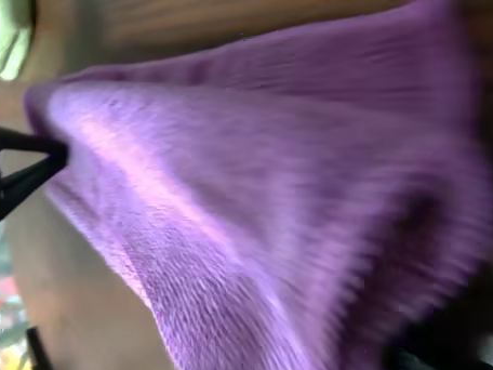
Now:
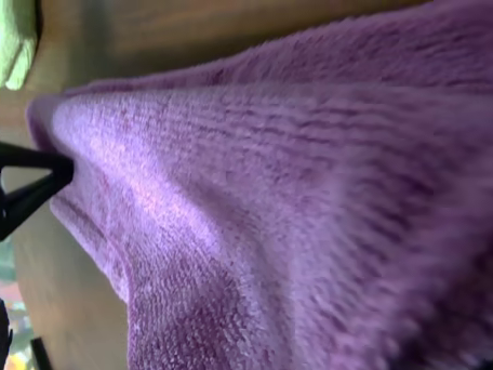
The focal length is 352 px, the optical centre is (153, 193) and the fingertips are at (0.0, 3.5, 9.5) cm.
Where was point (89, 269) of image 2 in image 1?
[83, 251]
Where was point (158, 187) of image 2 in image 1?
[145, 171]
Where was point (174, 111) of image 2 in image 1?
[158, 106]
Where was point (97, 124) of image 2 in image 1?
[91, 111]
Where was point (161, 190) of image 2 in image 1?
[148, 174]
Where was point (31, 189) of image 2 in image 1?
[28, 173]
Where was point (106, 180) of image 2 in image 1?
[100, 162]
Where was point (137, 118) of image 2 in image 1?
[126, 108]
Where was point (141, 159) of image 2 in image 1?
[131, 145]
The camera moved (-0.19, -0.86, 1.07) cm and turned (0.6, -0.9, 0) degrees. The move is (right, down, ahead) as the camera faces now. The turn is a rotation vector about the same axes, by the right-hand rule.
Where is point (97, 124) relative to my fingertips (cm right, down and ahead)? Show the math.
Same point in image 1: (91, 111)
Lens distortion: small
With the camera's turn undone = (91, 111) rotated by (-0.6, 0.9, 0) degrees = (97, 115)
Disparity in y = 115 - 124 = -9 px, too small to triangulate
Estimated depth ≈ 17.9 cm
Right of the camera = (x - centre x) * depth / focal length = (97 - 153) * 17.9 / 352 = -2.8 cm
Down from the camera = (y - centre y) * depth / focal length = (124 - 193) * 17.9 / 352 = -3.5 cm
From the fingertips = (right, down, depth) - fingertips = (-2.8, -3.5, 17.9) - (0.0, 3.5, 9.5) = (-2.8, -7.0, 8.4) cm
Between the fingers? no
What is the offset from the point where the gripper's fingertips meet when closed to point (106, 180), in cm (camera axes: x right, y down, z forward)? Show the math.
Same point in image 1: (100, 162)
Lens distortion: small
With the camera's turn undone = (100, 162) rotated by (-0.6, 0.9, 0) degrees = (106, 166)
Disparity in y = 166 - 180 = -14 px
Pixels from centre = 166 - 193 = -27 px
Depth = (focal length * move down - pixels from centre * move ahead) / disparity = (352 * (-0.86) - (-27) * 1.07) / (-14) = (-302.72 - (-28.89)) / (-14) = -273.83 / (-14) = 19.6 cm
Right of the camera = (x - centre x) * depth / focal length = (106 - 153) * 19.6 / 352 = -2.6 cm
Down from the camera = (y - centre y) * depth / focal length = (180 - 193) * 19.6 / 352 = -0.7 cm
From the fingertips = (right, down, depth) - fingertips = (-2.6, -0.7, 19.6) - (0.0, 3.5, 9.5) = (-2.6, -4.2, 10.1) cm
Between the fingers? no
